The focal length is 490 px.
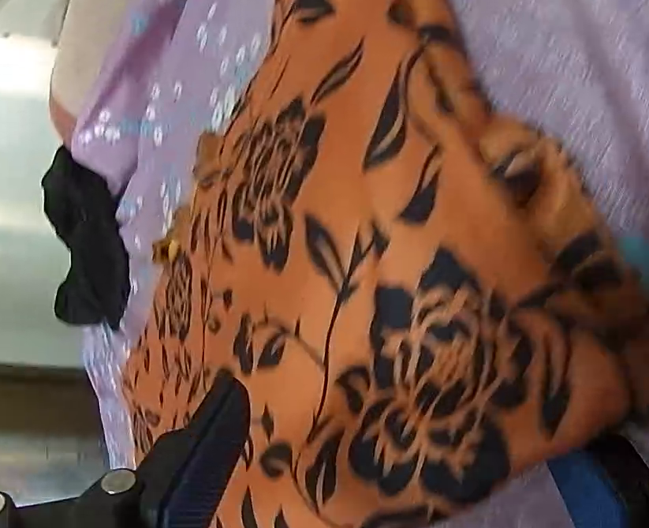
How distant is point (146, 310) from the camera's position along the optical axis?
0.569m

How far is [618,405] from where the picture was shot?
0.078 metres

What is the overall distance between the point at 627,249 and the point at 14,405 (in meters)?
1.528

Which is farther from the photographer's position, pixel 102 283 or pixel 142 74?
pixel 102 283

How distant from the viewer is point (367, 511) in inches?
5.35

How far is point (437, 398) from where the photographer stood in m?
0.119

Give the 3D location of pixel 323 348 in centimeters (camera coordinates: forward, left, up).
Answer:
(16.7, 0.1, -2.9)

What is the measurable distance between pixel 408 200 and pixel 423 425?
60mm

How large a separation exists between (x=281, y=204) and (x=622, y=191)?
0.415 feet

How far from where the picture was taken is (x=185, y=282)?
0.328 metres

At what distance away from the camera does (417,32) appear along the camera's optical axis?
0.443 ft

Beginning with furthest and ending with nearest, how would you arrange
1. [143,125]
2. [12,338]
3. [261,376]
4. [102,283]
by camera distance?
[12,338]
[102,283]
[143,125]
[261,376]

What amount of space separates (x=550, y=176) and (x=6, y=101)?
3.621 ft

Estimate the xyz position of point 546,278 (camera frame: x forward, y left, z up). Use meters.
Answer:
(0.095, -0.046, -0.003)

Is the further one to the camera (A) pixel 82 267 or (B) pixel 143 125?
(A) pixel 82 267

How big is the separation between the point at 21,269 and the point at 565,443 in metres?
1.423

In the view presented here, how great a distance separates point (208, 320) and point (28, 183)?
1.012 m

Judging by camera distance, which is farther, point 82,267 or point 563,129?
point 82,267

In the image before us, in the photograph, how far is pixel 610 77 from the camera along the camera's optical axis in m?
0.100

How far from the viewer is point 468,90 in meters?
0.124

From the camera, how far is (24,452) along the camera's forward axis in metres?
1.103

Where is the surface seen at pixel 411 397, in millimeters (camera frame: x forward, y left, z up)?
(129, -23, -37)

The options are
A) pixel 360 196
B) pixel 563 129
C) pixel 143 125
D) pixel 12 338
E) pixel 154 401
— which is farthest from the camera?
pixel 12 338
